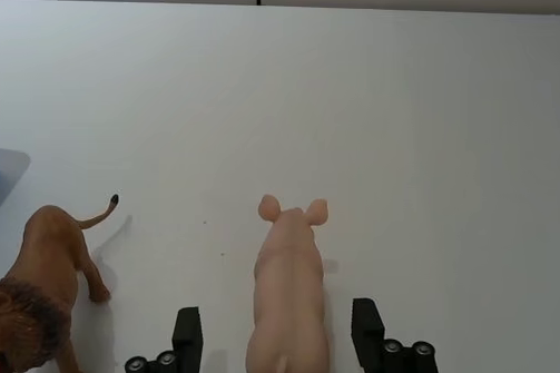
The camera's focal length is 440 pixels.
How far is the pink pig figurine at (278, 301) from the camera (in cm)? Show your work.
Physical size ≈ 2.7 cm
Edges: (254, 301), (324, 301)
Size in the image = 324 - 254 = 70 px
Depth = focal length * physical size / size in the image = 440 * 2.7 / 70 = 17.0 cm
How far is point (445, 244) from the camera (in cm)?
23.2
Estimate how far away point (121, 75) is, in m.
0.355
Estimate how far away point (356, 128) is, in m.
0.301
